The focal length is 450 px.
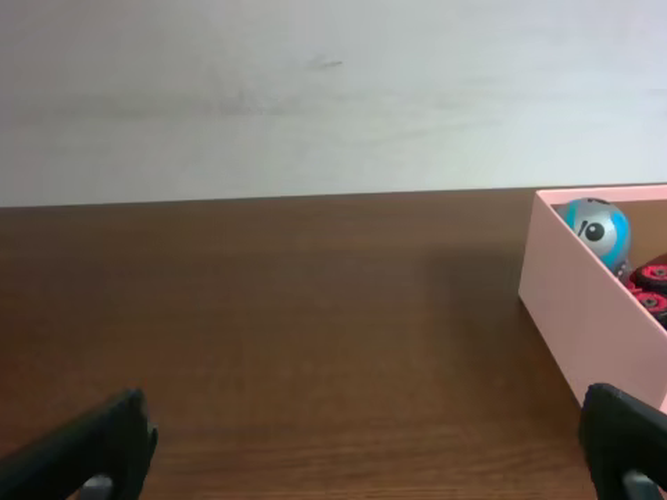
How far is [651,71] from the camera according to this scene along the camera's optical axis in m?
0.525

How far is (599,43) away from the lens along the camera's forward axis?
514mm

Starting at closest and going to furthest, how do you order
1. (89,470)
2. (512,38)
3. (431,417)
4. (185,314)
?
(89,470) < (431,417) < (185,314) < (512,38)

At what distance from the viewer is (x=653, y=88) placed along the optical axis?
0.534m

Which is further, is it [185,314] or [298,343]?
[185,314]

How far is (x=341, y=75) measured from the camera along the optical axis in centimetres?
55.6

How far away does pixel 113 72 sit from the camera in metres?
0.574

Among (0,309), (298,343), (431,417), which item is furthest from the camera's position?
(0,309)

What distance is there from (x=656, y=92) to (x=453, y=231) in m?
0.325

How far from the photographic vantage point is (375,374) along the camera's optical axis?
0.333 meters

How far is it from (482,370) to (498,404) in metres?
0.033

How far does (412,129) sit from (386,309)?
0.927 feet

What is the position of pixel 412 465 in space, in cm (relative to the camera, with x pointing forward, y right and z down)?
(26.6, 4.7, 13.0)

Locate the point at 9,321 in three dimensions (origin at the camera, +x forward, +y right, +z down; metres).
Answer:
(0.429, -0.291, 0.065)

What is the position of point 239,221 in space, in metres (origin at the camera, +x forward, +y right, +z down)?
(0.578, -0.116, -0.036)

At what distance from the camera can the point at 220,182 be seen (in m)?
0.637

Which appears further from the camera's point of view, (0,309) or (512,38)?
(512,38)

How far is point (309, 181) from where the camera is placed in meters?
0.628

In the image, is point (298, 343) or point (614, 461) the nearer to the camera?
point (614, 461)

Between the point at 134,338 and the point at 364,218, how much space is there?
11.41 inches

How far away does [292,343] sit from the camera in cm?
37.1

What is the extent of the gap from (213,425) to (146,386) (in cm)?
7.0

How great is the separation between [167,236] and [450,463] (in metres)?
0.422
